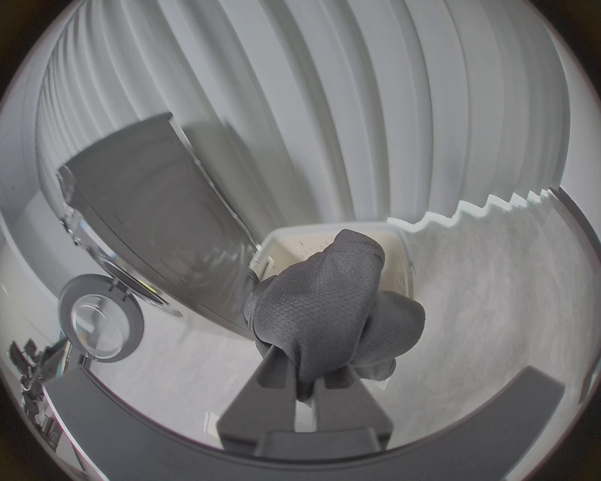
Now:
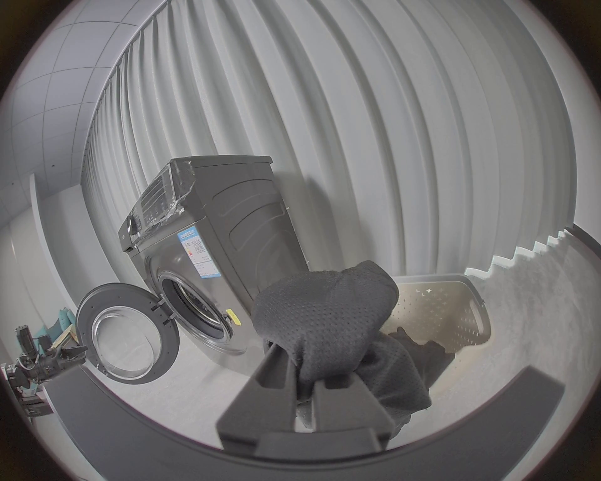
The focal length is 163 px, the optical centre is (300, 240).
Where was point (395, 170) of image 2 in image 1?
[325, 98]
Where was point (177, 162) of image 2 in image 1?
[60, 171]
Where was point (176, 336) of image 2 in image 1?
[137, 308]
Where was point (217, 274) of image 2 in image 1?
[113, 253]
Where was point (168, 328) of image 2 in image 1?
[128, 303]
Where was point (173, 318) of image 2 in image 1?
[130, 293]
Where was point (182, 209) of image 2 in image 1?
[71, 209]
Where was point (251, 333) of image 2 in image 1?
[167, 298]
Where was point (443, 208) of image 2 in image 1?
[392, 142]
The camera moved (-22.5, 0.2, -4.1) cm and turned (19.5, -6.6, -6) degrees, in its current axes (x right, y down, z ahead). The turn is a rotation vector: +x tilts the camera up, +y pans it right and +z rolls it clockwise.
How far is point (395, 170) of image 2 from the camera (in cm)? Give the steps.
Match in image 1: (325, 98)
Lens distortion: too large to triangulate
Depth by eye ≈ 61.6 cm
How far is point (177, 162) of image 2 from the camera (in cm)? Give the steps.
Match in image 1: (60, 171)
Lens distortion: too large to triangulate
Depth by eye ≈ 23.3 cm
